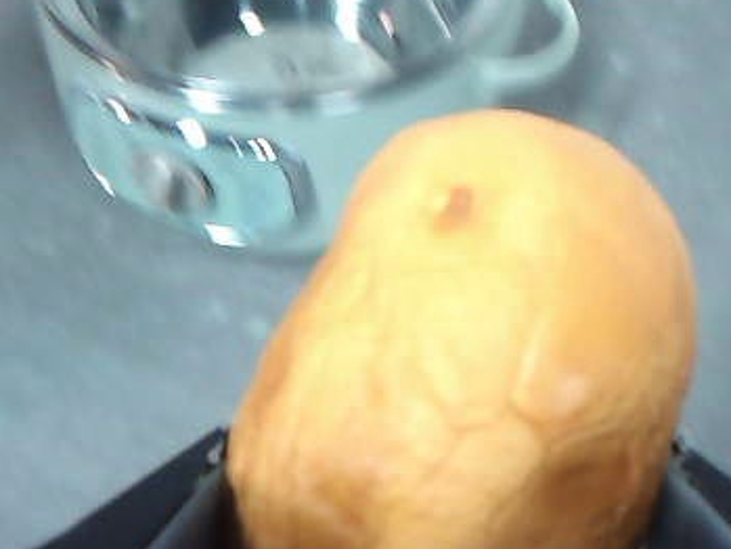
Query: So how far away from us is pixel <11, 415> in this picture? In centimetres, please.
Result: 47.8 cm
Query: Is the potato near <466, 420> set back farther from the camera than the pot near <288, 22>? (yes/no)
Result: No
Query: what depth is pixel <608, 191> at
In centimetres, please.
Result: 10.6 cm
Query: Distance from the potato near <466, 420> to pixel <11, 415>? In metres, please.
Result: 0.430 m
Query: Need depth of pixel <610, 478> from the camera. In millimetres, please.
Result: 97 mm
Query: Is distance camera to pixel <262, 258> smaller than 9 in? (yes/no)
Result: No
